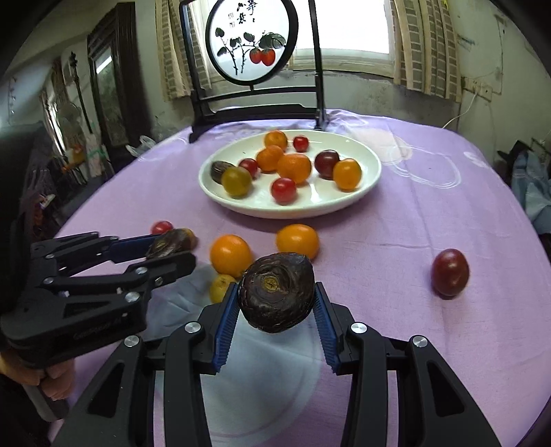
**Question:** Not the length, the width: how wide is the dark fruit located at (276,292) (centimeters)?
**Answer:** 4.0 centimeters

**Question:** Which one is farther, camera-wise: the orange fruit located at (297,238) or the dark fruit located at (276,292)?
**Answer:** The orange fruit

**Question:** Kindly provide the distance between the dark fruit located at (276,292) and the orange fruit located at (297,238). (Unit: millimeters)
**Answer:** 82 millimeters

